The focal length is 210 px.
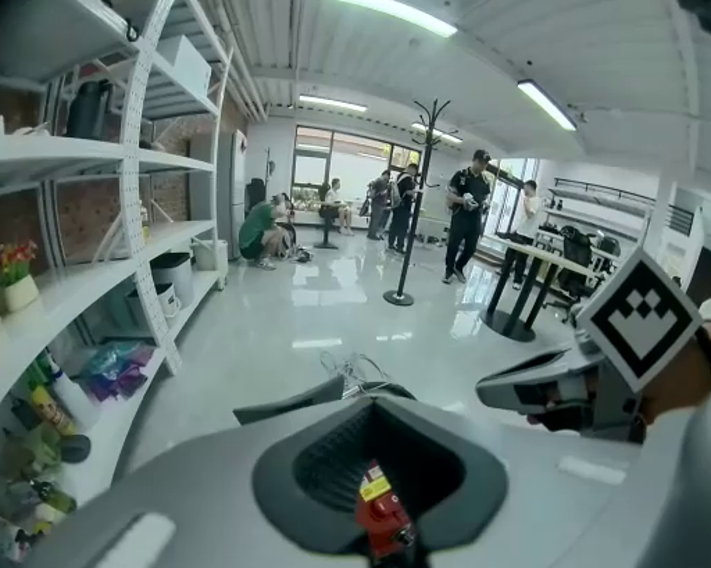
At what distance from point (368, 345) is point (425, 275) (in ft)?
5.761

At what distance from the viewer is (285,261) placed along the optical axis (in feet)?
8.339

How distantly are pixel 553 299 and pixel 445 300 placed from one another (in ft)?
7.753

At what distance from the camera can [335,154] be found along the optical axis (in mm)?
4634

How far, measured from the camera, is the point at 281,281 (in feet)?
6.526

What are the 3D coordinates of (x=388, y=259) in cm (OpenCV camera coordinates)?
(50.0, -39.1, 321.6)

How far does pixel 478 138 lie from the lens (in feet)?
11.699

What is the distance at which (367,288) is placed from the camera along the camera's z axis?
205.7 cm

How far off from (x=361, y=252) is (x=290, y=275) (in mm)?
1596

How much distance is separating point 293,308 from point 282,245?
4.389 feet

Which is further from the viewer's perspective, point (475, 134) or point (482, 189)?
point (475, 134)

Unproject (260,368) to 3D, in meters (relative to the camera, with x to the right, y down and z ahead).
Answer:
(-0.482, 0.414, 0.964)

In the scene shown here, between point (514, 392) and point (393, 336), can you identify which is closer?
point (514, 392)

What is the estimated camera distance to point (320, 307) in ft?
5.250

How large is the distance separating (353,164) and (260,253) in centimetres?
371.5

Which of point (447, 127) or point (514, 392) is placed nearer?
point (514, 392)

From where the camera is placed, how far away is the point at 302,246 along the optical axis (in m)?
3.353

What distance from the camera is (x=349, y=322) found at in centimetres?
144.6

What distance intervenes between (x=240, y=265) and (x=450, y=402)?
239.0cm

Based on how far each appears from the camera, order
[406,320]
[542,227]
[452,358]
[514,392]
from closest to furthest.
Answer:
[514,392]
[452,358]
[406,320]
[542,227]

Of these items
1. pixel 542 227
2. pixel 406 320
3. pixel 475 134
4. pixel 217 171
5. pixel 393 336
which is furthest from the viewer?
pixel 475 134

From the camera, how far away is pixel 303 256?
2.650 metres

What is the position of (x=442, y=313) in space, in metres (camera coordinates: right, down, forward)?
(0.761, 0.251, 1.731)
